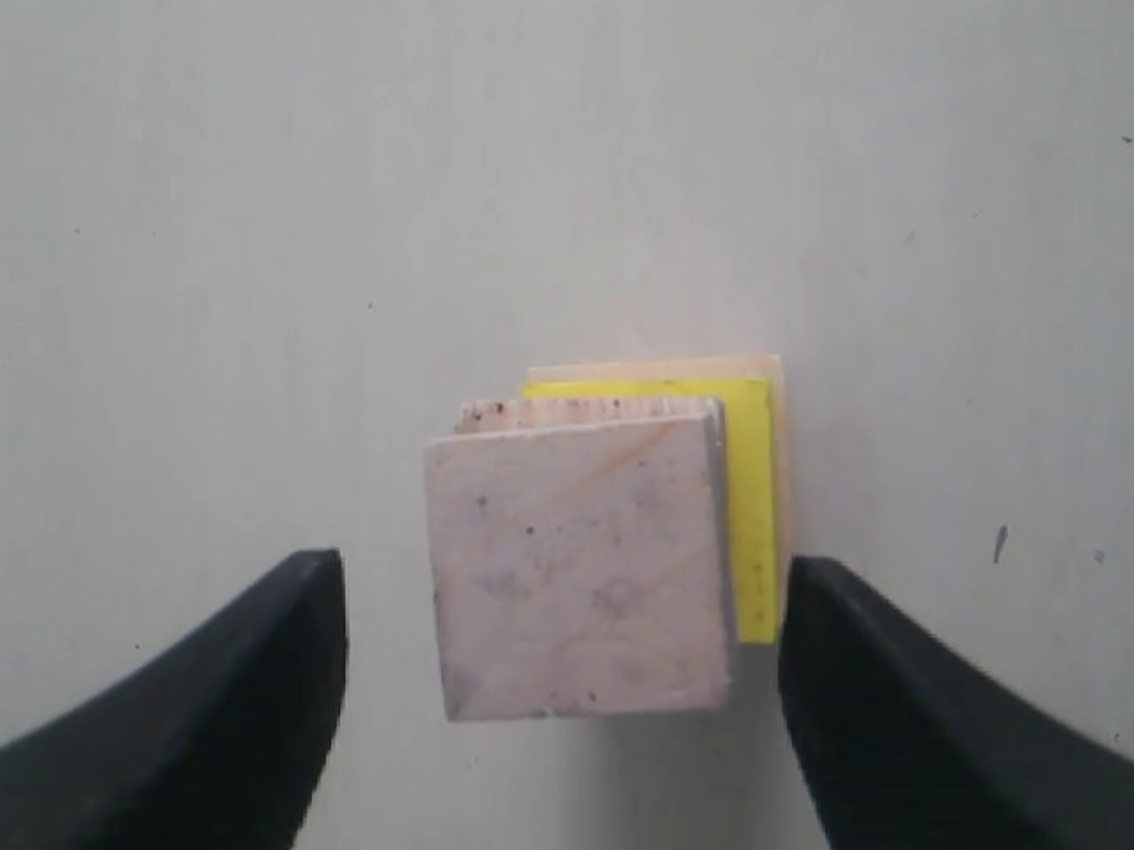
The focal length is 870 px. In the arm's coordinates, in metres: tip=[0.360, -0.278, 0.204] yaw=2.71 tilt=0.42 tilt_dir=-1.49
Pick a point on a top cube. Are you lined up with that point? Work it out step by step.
Top cube: at (583, 567)
Going straight down, the gripper lands at: (576, 617)
Offset right in the image ≈ 0.001 m
Offset up in the image ≈ 0.007 m
Image right, in the arm's axes = (cos(yaw), sin(yaw)) = (cos(2.71), sin(2.71)) = (-0.908, 0.418)
Image up, in the arm's axes = (-sin(yaw), cos(yaw)) = (-0.418, -0.908)
Move = offset right × image right + offset up × image up = 0.001 × (-0.908, 0.418) + 0.007 × (-0.418, -0.908) = (-0.004, -0.006) m
Target = tip + move = (0.360, -0.278) + (-0.004, -0.006) = (0.356, -0.284) m
Distance to move = √((-0.004)² + (-0.006)²) = 0.007 m
Lined up (within 0.02 m)? 0.007 < 0.02, so yes
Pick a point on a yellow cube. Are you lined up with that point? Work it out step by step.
Yellow cube: at (757, 514)
Going straight down, the gripper lands at: (576, 617)
Offset right in the image ≈ 0.024 m
Offset up in the image ≈ 0.003 m
Image right, in the arm's axes = (cos(yaw), sin(yaw)) = (cos(2.71), sin(2.71)) = (-0.908, 0.418)
Image up, in the arm's axes = (-sin(yaw), cos(yaw)) = (-0.418, -0.908)
Move = offset right × image right + offset up × image up = 0.024 × (-0.908, 0.418) + 0.003 × (-0.418, -0.908) = (-0.023, 0.007) m
Target = tip + move = (0.360, -0.278) + (-0.023, 0.007) = (0.337, -0.271) m
Distance to move = √((-0.023)² + 0.007²) = 0.024 m
Lined up (within 0.02 m)? 0.024 ≥ 0.02, so no
